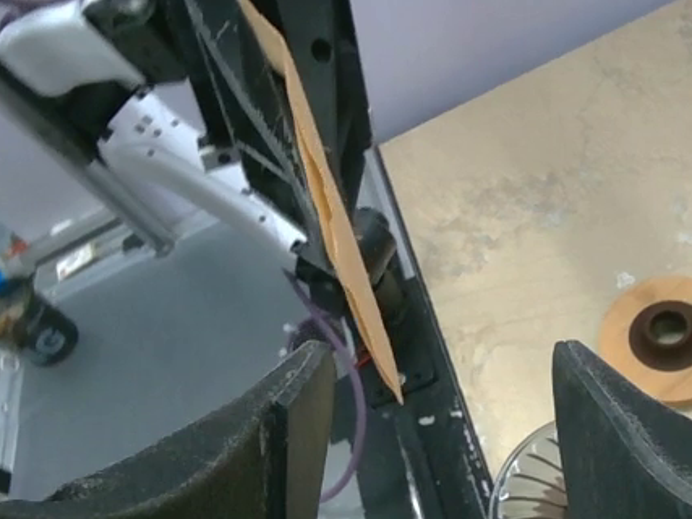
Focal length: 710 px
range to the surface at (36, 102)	594 millimeters.
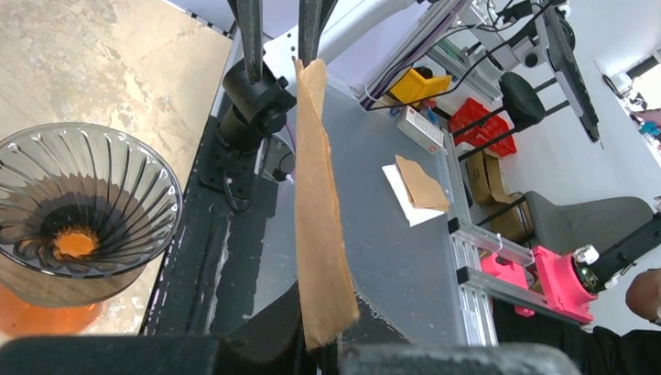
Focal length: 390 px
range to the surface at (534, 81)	2233 millimeters.
